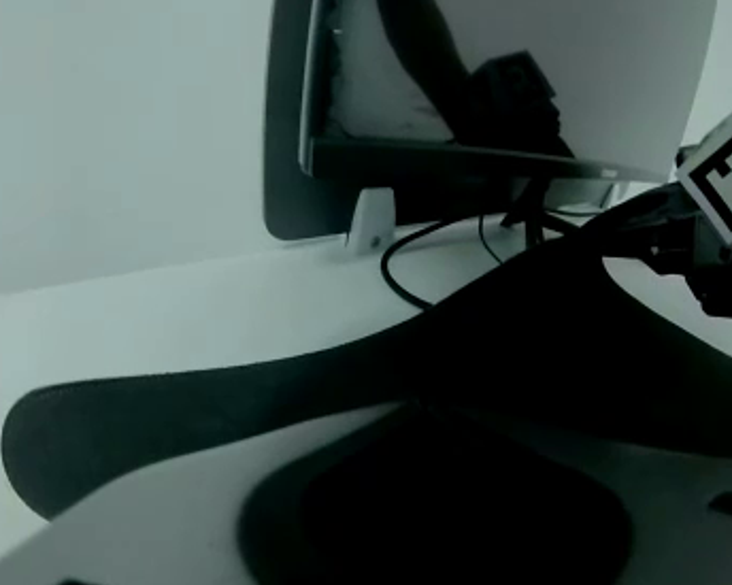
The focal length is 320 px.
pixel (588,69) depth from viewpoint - 16.6 centimetres.
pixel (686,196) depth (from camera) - 17.0 centimetres.
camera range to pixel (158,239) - 23.2 centimetres.
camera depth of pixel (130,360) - 16.8 centimetres.
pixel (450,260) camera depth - 29.7 centimetres.
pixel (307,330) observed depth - 20.6 centimetres.
